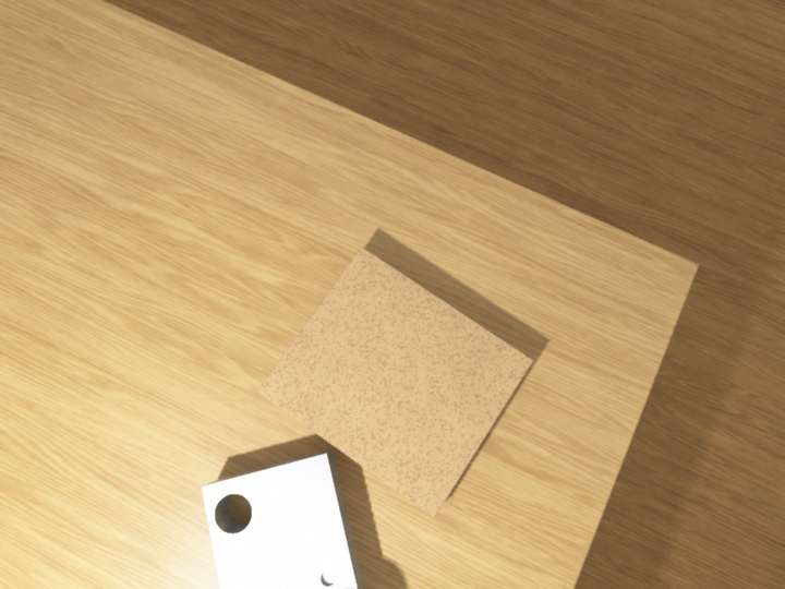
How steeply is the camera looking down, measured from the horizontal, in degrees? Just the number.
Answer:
79
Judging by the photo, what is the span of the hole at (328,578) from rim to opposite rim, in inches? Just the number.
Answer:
0.5
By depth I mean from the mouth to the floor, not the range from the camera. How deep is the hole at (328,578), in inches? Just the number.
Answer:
0.2
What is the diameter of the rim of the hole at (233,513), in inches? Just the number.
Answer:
1.3
